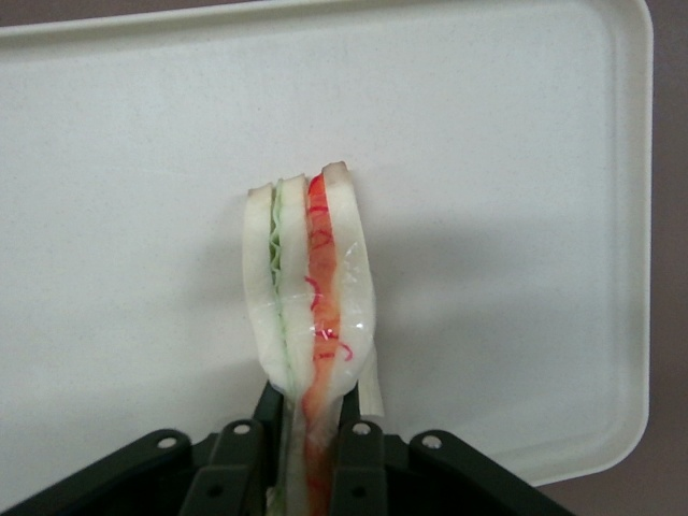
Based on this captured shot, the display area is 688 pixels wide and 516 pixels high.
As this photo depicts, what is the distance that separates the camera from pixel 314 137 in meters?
0.196

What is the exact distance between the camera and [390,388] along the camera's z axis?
225 mm

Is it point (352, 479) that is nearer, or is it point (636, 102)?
point (352, 479)

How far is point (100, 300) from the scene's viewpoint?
0.649 feet

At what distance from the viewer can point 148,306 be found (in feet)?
0.660

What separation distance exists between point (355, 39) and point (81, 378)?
0.209 metres

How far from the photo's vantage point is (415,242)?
21.2 cm

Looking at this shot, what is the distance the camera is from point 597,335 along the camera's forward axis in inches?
9.27

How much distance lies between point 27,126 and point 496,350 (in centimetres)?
25.1

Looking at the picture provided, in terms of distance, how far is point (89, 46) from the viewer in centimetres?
17.8

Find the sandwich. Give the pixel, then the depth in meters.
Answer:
(313, 290), 0.152 meters

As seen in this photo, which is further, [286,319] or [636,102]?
[636,102]

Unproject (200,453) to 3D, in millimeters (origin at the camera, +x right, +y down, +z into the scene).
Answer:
(-40, 52, 114)

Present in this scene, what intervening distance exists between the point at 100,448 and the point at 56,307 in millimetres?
76

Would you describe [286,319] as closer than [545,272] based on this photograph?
Yes

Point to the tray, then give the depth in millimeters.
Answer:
[515,161], 211 millimeters

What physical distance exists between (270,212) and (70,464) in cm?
16.9

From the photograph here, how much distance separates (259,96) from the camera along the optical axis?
0.624 feet

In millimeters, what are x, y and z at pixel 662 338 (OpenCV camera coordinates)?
(184, 43, 242)
